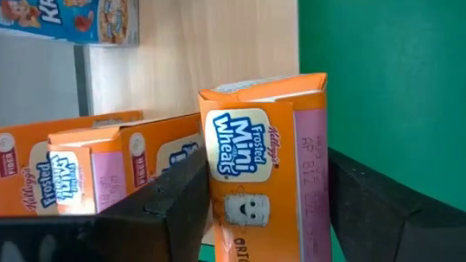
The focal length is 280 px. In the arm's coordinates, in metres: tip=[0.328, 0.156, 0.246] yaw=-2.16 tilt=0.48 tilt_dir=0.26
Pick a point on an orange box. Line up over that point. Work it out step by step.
Orange box: at (264, 115)
Going straight down, the gripper lands at: (266, 157)
Gap right in the picture: about 0.007 m
Gap up in the picture: about 0.018 m
Picture right, in the arm's axes = (cos(yaw), sin(yaw)) = (cos(-2.16), sin(-2.16)) = (-0.556, -0.831)
Picture up, in the arm's axes = (-sin(yaw), cos(yaw)) = (0.831, -0.556)
Move = gap right * picture right + gap up * picture up = 0.007 * (-0.556, -0.831) + 0.018 * (0.831, -0.556) = (0.011, -0.016) m
Target = tip + move = (0.328, 0.156) + (0.011, -0.016) = (0.339, 0.140) m
Distance to move = sqrt(0.011^2 + (-0.016)^2) = 0.019 m
Lined up to begin with (within 0.02 m)? 0.019 < 0.02, so yes
